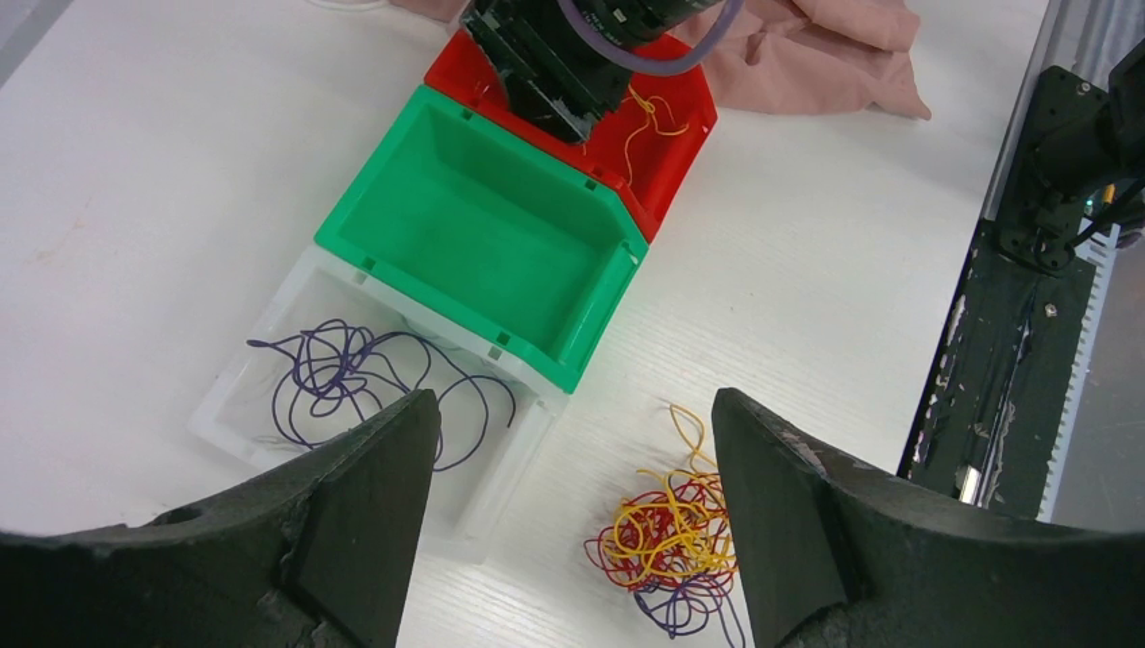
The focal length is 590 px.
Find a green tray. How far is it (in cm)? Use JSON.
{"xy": [478, 226], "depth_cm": 42.9}
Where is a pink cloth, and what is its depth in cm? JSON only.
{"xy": [809, 57], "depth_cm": 46.3}
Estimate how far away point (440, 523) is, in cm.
38.9
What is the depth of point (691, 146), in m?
0.429
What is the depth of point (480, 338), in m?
0.340
